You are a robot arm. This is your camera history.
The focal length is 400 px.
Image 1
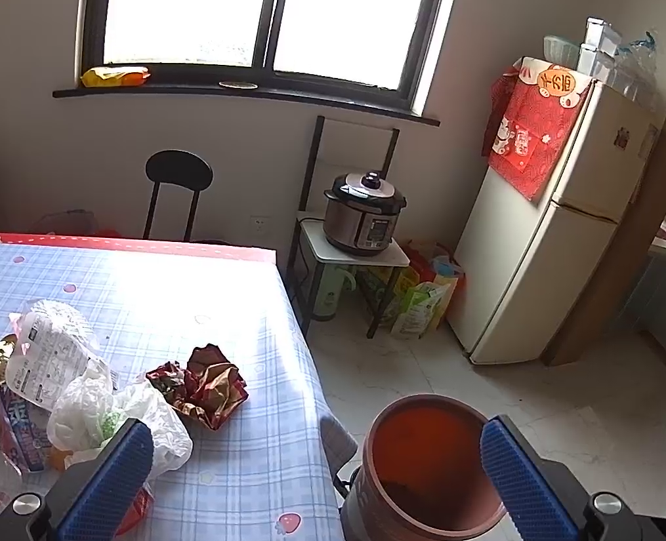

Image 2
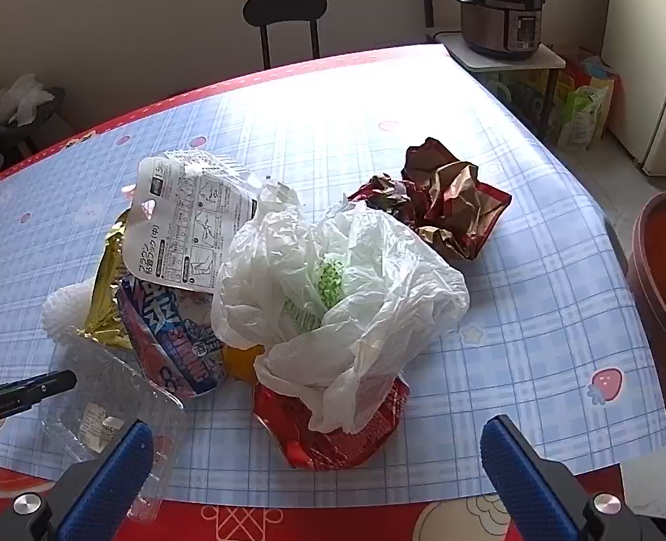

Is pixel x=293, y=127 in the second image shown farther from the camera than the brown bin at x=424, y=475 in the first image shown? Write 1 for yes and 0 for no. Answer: 0
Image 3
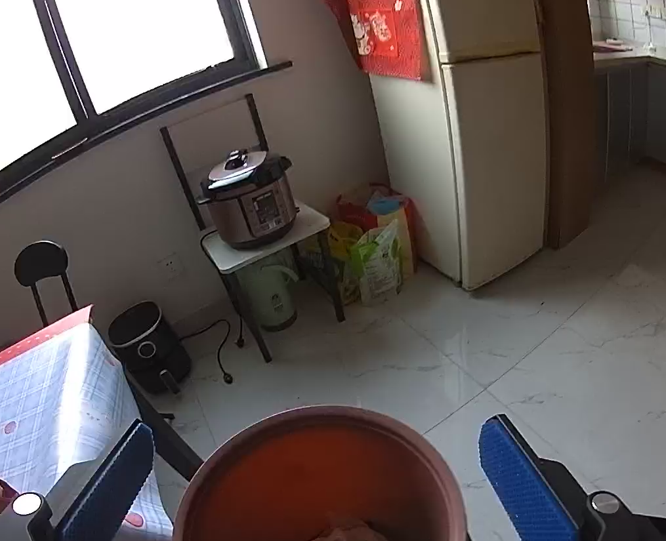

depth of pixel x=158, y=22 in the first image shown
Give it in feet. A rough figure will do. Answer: ~4 feet
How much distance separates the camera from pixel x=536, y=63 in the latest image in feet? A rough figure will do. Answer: ~4 feet
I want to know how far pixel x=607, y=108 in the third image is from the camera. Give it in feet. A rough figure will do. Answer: ~5 feet
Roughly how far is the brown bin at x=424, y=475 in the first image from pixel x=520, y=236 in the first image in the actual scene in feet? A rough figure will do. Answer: ~4 feet
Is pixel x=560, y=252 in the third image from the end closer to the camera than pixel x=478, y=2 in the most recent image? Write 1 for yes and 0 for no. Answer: 0
